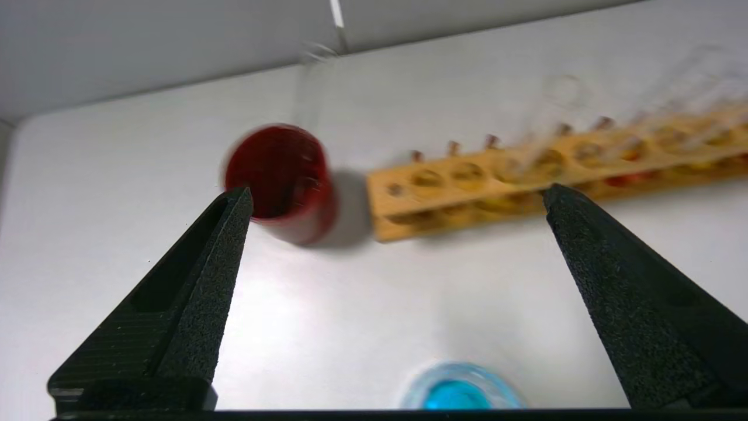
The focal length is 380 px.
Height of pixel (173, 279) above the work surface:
26.6 centimeters
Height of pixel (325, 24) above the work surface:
4.2 centimeters
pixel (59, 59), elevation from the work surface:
6.5 centimeters
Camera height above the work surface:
34.3 centimeters
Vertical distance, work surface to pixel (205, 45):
4.7 centimeters
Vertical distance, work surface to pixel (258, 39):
4.1 centimeters
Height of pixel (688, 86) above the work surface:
0.0 centimeters
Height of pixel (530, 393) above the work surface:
0.0 centimeters
